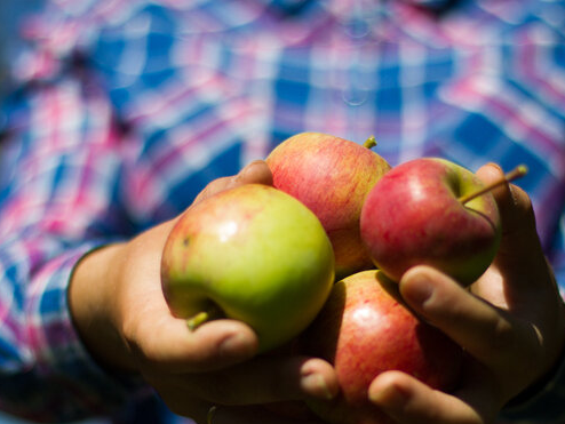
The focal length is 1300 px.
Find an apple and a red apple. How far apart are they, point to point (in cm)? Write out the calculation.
Apple: pixel (248, 262), depth ≈ 50.1 cm
Red apple: pixel (374, 350), depth ≈ 52.5 cm
Difference across the image ≈ 6.1 cm
Depth difference = 52.5 − 50.1 = 2.4 cm
Straight-line distance = √(difference across the image² + depth difference²) = √(6.1² + 2.4²) = 6.6 cm
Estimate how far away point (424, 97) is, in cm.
71.7
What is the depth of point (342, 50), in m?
0.74
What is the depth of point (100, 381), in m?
0.61
